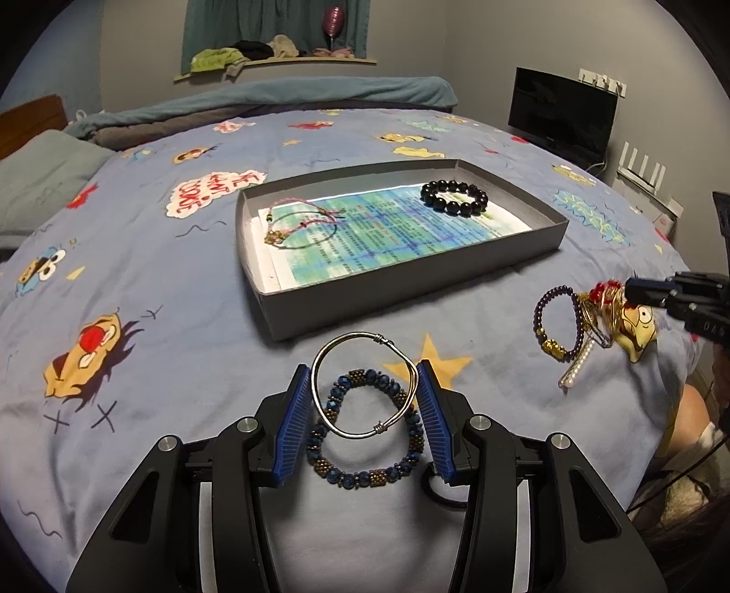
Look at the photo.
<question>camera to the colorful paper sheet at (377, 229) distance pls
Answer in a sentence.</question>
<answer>From the lens, the colorful paper sheet at (377, 229) is about 25.6 centimeters away.</answer>
